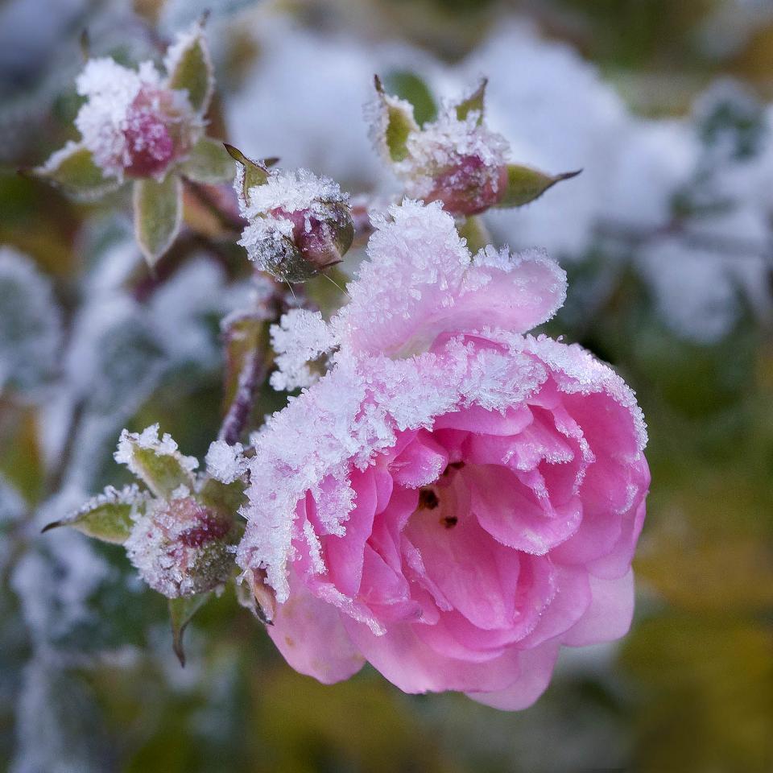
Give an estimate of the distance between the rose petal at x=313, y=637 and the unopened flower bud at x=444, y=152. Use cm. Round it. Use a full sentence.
The Euclidean distance from the rose petal at x=313, y=637 to the unopened flower bud at x=444, y=152 measures 5 cm.
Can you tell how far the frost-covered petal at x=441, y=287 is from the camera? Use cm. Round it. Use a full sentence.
The range from the camera to the frost-covered petal at x=441, y=287 is 12 cm.
